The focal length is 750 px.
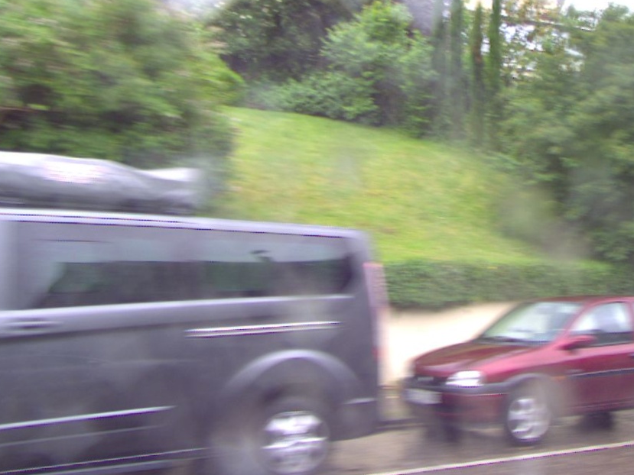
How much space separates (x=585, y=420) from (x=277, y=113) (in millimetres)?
16455

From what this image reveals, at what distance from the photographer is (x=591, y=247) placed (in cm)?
1310

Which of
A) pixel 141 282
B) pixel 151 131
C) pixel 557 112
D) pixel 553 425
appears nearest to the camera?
pixel 141 282

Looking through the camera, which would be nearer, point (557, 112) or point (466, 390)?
point (466, 390)

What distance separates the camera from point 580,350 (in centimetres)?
750

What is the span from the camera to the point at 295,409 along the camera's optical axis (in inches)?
223

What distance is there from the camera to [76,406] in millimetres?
4912

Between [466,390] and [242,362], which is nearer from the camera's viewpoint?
[242,362]

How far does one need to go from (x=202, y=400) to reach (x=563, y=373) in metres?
3.72

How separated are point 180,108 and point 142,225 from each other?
4606 millimetres

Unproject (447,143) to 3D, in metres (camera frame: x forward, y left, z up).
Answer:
(20.16, -3.52, 2.42)

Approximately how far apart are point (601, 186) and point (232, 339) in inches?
341

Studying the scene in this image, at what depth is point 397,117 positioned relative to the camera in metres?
23.5

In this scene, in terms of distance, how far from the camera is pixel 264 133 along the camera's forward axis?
18.9m

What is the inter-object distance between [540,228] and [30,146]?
9269 millimetres

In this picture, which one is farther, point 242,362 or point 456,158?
point 456,158

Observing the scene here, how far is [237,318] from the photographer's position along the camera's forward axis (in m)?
5.47

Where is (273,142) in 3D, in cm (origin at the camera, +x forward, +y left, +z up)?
(1777, 99, 212)

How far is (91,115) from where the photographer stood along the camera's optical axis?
32.2ft

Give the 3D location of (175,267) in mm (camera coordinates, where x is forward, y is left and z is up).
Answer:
(5474, 1007, -212)

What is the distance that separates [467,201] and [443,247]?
3688 mm

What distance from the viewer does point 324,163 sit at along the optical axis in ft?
53.4

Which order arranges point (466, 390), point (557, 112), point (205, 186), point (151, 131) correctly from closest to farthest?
point (466, 390), point (151, 131), point (205, 186), point (557, 112)
